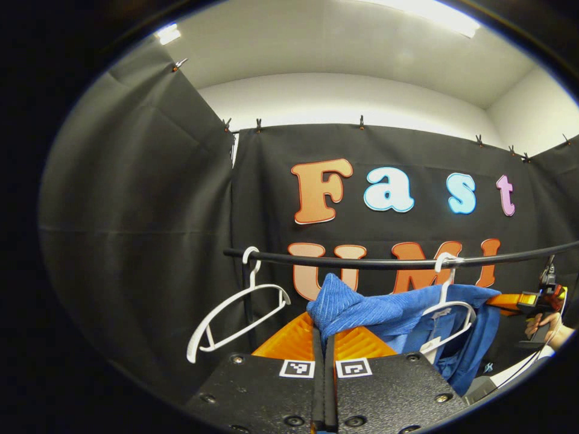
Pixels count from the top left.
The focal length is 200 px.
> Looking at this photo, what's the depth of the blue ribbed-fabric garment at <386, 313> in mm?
112
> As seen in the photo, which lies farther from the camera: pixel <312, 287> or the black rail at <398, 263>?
pixel <312, 287>
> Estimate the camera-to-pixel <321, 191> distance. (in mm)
801
